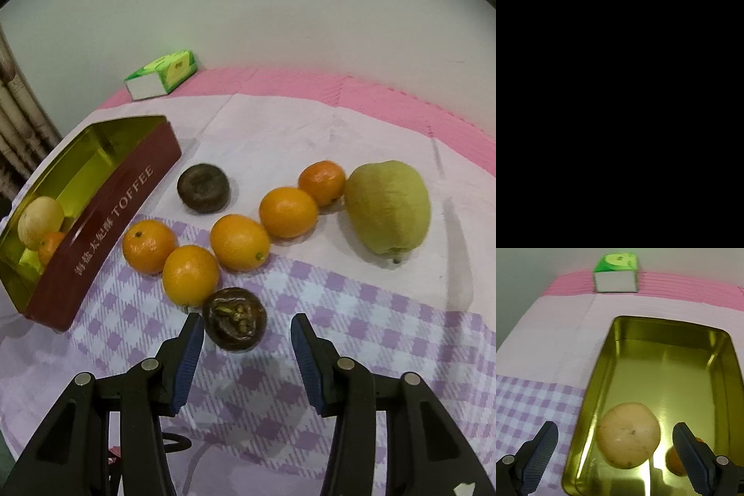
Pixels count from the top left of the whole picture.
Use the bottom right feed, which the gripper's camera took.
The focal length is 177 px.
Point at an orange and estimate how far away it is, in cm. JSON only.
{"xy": [674, 462], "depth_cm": 15.7}
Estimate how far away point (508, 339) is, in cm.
31.8
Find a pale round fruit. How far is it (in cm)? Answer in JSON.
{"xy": [628, 434], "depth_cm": 15.0}
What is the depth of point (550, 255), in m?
0.420
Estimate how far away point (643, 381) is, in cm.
23.4
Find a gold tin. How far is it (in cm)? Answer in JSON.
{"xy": [685, 368], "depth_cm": 24.0}
